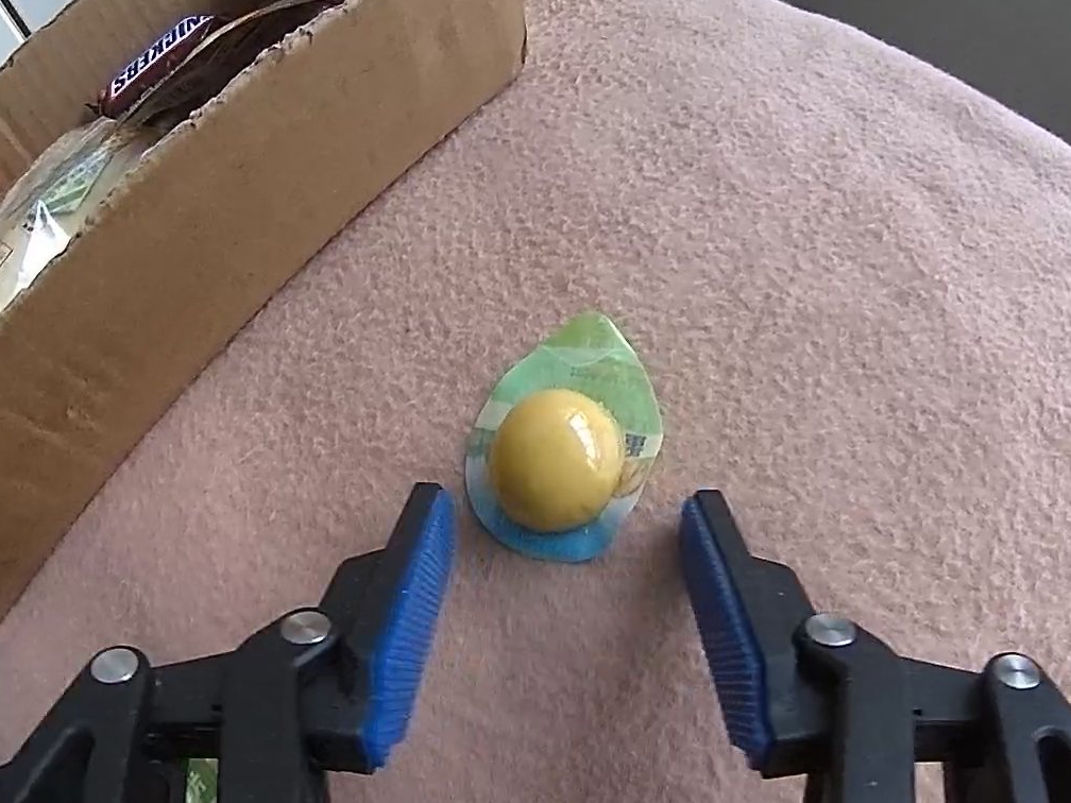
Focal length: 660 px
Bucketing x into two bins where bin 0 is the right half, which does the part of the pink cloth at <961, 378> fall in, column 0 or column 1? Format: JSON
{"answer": "column 0"}
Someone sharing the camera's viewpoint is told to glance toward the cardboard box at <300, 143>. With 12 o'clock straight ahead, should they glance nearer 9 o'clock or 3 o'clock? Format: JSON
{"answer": "9 o'clock"}
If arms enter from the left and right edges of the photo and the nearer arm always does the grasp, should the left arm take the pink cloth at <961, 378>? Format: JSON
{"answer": "no"}
